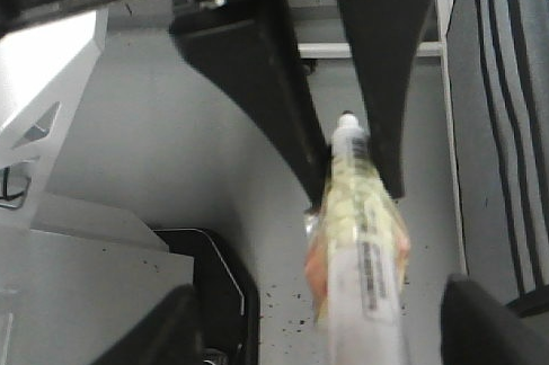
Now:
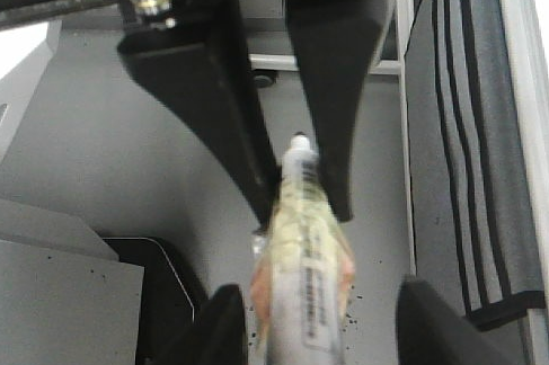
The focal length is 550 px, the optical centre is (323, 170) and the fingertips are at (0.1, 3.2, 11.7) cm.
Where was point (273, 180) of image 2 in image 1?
[323, 159]
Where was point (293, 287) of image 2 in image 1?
[351, 262]
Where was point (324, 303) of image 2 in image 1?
[383, 277]
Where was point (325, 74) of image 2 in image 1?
[375, 44]
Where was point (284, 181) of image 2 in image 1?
[335, 159]
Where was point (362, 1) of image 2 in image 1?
out of view
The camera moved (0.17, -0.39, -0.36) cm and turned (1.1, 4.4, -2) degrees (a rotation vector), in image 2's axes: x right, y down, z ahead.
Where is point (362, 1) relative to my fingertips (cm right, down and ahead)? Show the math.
In image 1: out of view, so can't triangulate
Depth by eye ≈ 11.5 cm
Right of the camera = (x − centre x) × depth ÷ focal length = (362 − 323) × 11.5 ÷ 550 = 0.8 cm
Down from the camera = (y − centre y) × depth ÷ focal length = (1 − 170) × 11.5 ÷ 550 = -3.5 cm
Offset = (right, down, depth) − fingertips = (0.8, -3.5, 11.5) − (0.1, 3.2, 11.7) = (0.7, -6.7, -0.2) cm
Between the fingers? no
